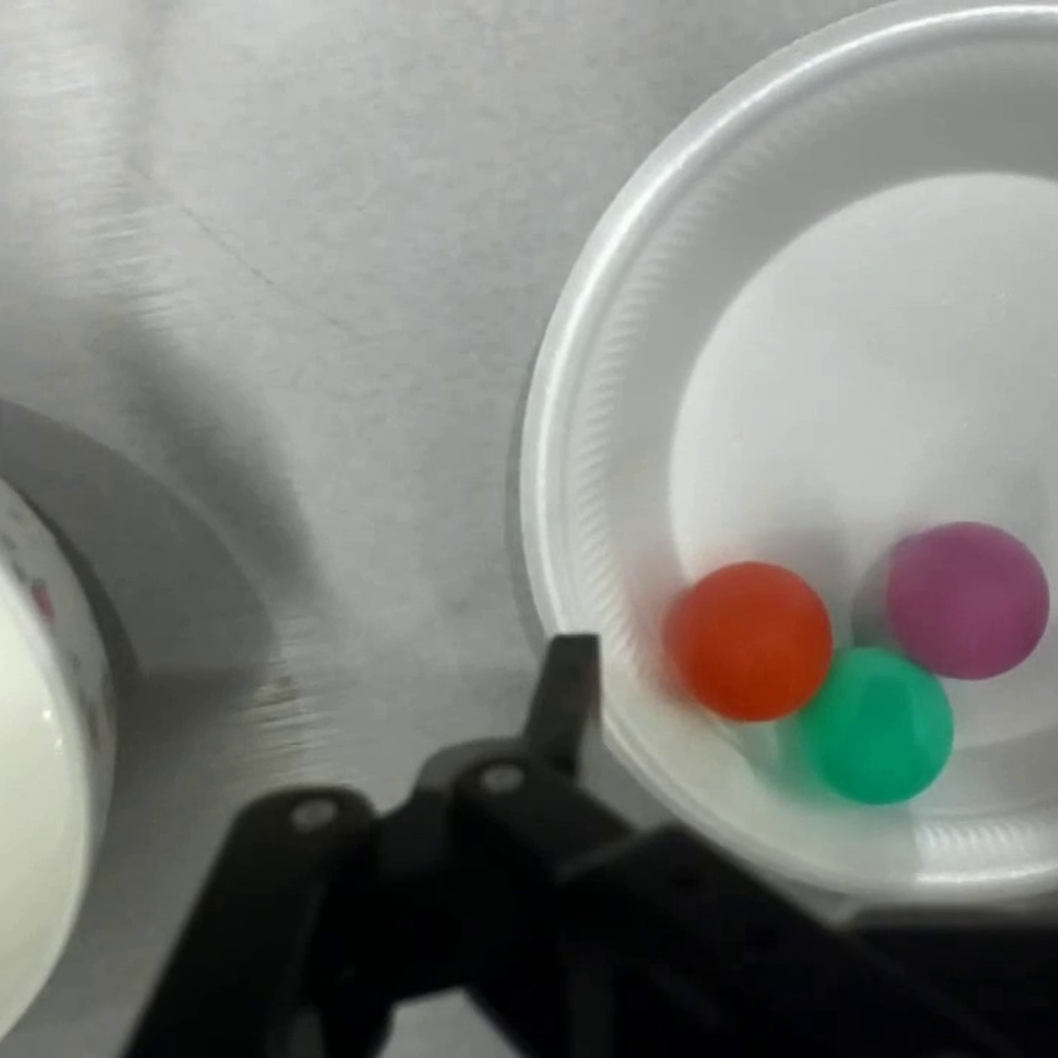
Determine whether the purple ball @ (967, 601) must move left or right to become horizontally centred in the image.
Answer: left
With the green ball @ (875, 725) as the goal, is the required motion of the white plate @ (1055, 368) to the left or to the right in the image?
Answer: left
Would the gripper, opening to 0.05 meters, be wide enough for the green ball @ (875, 725)?
Answer: yes
Is the purple ball @ (967, 601) over 0.02 meters across?
Answer: yes
